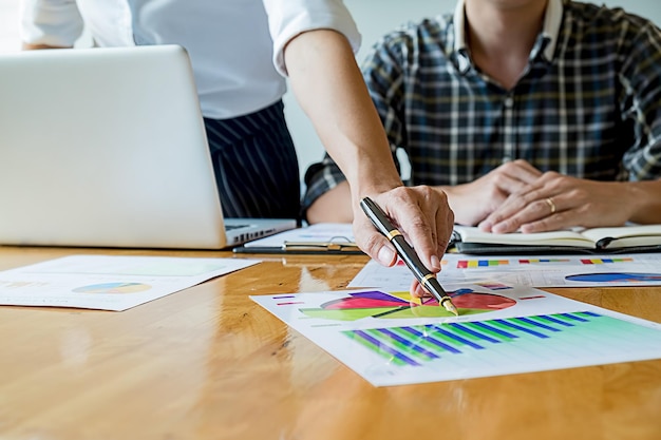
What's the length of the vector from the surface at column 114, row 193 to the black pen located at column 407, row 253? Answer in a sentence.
The segment joining the surface at column 114, row 193 and the black pen located at column 407, row 253 has a length of 0.421 metres.
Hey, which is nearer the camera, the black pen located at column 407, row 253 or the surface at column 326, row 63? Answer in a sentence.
In the comparison between the black pen located at column 407, row 253 and the surface at column 326, row 63, the closer to the camera is the black pen located at column 407, row 253.
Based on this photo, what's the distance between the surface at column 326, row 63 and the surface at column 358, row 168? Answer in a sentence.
The distance separating the surface at column 326, row 63 and the surface at column 358, row 168 is roughly 0.131 metres.
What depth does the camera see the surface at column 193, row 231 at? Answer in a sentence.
The surface at column 193, row 231 has a depth from the camera of 1.187 metres.
